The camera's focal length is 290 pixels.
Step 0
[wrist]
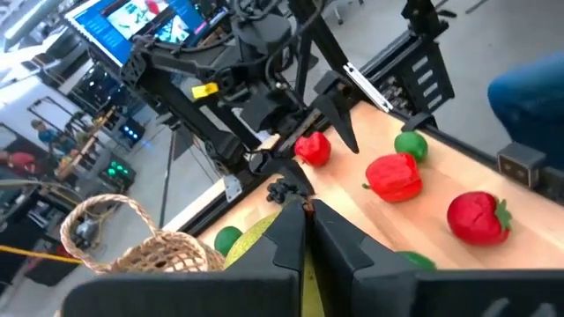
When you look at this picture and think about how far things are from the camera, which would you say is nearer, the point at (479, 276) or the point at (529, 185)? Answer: The point at (479, 276)
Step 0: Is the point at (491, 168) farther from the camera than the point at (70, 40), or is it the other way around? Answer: The point at (70, 40)
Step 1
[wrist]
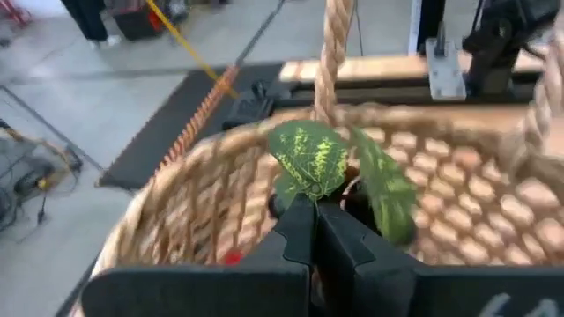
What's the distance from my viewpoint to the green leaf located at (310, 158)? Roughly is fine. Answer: About 104 millimeters
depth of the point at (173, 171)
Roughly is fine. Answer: About 141 millimeters
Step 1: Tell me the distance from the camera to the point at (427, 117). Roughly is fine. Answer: About 182 millimeters
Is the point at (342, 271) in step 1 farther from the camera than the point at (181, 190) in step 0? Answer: No
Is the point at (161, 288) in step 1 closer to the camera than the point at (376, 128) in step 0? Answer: Yes
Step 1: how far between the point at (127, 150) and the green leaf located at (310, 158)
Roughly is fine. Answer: About 2358 millimeters
